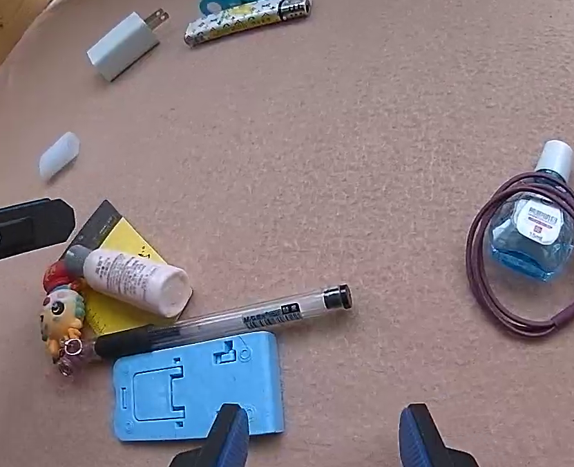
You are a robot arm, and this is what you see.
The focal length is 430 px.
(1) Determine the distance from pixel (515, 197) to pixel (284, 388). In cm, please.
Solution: 10.3
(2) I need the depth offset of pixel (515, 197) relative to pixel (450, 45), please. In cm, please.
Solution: -5.8
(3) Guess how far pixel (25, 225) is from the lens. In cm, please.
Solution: 14.6
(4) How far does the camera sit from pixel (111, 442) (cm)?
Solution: 15.9
